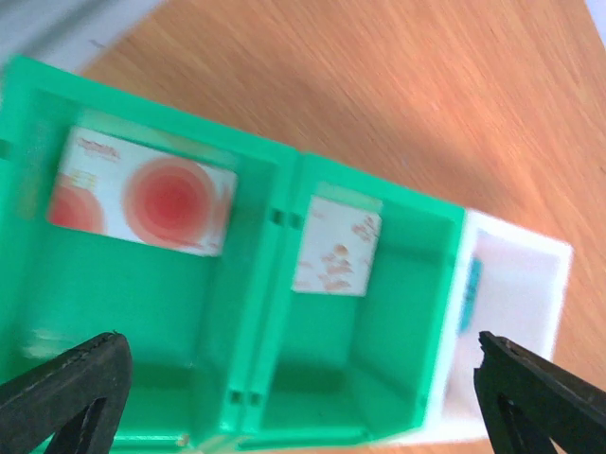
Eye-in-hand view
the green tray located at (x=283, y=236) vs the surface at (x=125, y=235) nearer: The green tray located at (x=283, y=236)
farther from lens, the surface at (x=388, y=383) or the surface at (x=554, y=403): The surface at (x=388, y=383)
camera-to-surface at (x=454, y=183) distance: 336 millimeters
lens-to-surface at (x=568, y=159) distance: 407 millimeters
